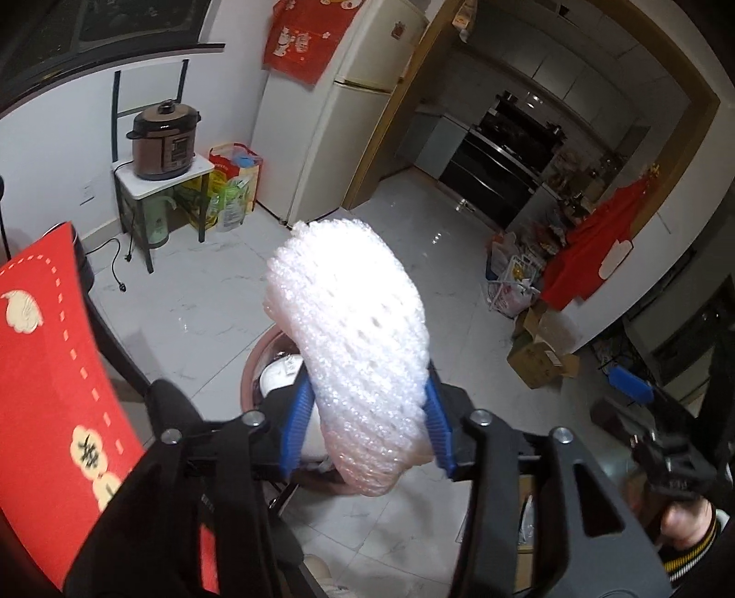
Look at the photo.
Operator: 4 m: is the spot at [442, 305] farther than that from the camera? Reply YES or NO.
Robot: NO
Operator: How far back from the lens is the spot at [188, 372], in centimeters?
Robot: ~87.0 cm
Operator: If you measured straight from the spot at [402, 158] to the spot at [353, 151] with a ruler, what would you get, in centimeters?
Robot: ~117.1 cm
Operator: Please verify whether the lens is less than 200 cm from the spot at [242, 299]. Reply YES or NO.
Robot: YES
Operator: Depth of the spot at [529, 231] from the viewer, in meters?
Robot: ~2.282 m
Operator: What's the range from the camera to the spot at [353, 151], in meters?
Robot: ~1.450 m
